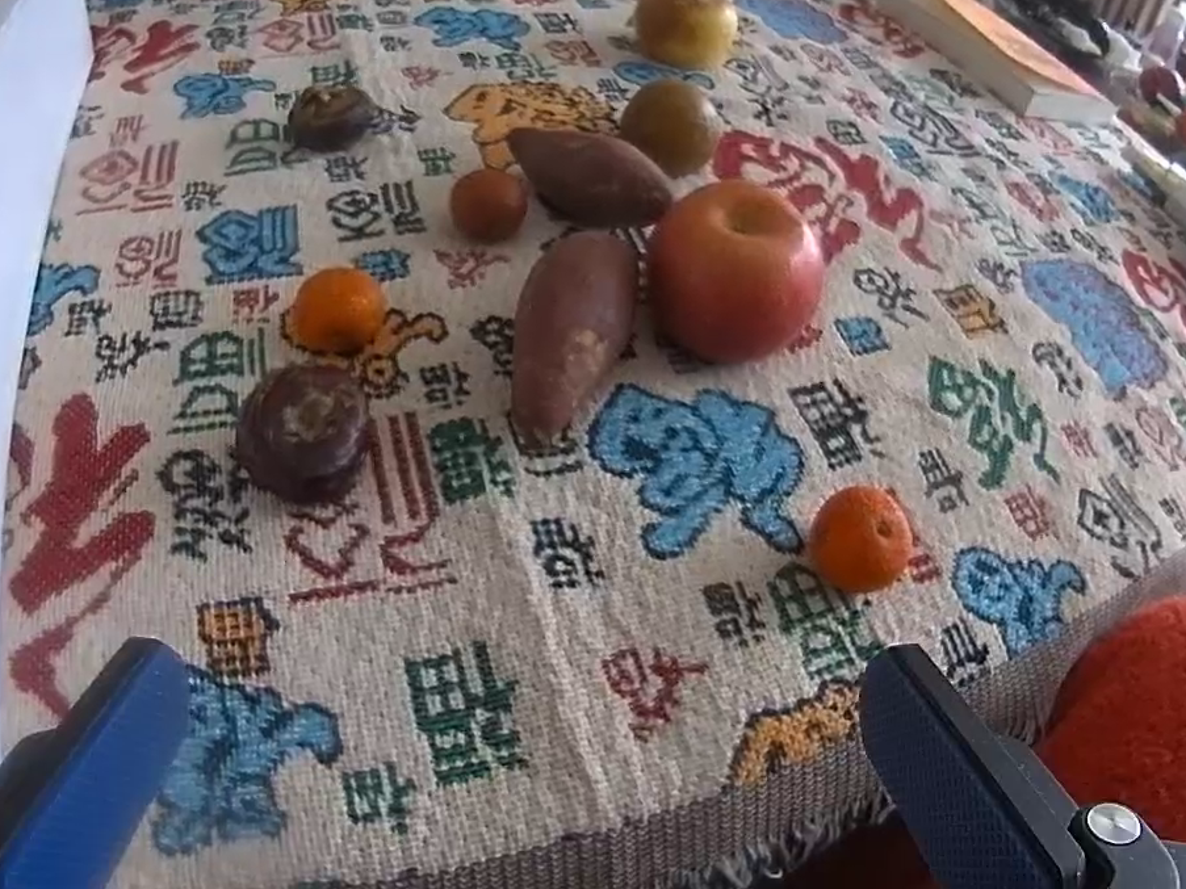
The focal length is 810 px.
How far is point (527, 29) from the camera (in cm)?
49.2
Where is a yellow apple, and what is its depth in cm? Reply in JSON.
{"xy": [682, 21], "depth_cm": 44.2}
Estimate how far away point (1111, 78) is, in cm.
72.8
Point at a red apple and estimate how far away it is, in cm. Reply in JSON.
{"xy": [737, 271], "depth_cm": 26.8}
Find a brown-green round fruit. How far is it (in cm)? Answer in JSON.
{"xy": [669, 126], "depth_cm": 36.1}
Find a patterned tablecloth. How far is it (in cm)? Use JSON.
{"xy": [662, 678], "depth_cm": 21.8}
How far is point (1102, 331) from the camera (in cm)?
34.9
